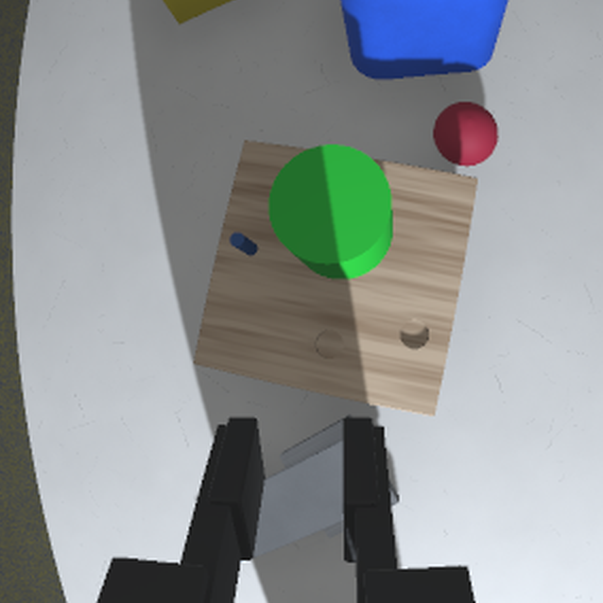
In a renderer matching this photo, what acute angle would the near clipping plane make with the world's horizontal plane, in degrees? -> 12°
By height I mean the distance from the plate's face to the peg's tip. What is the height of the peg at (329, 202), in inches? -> 1.9 inches
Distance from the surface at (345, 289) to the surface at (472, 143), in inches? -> 4.6 inches
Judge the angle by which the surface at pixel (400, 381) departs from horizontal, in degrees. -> 0°
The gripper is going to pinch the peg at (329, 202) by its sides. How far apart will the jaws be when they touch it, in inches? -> 1.9 inches
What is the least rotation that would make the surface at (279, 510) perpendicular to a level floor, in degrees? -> 77°
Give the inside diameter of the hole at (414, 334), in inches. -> 0.5 inches
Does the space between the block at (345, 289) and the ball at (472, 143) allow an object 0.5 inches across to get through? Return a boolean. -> true
